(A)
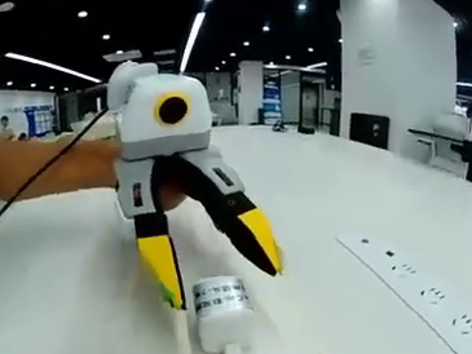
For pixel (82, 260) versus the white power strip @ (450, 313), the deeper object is pixel (82, 260).
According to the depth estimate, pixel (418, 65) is 6.8 feet from the camera.
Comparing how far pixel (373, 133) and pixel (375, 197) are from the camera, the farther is pixel (373, 133).
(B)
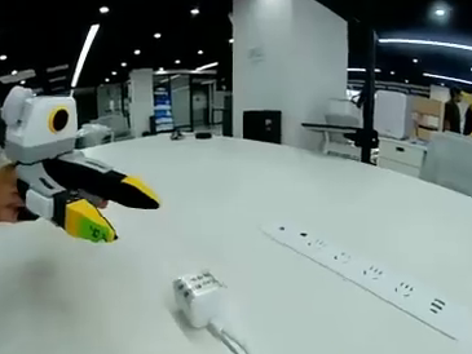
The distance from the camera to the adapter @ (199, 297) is 0.6 feet.
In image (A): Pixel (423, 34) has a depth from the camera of 6.5 feet.
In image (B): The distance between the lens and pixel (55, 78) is 17.2 feet.
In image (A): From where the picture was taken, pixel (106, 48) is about 16.3 feet away.
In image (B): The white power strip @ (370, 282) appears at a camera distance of 0.8 feet.
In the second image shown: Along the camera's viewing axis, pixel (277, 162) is 2.8 feet out.
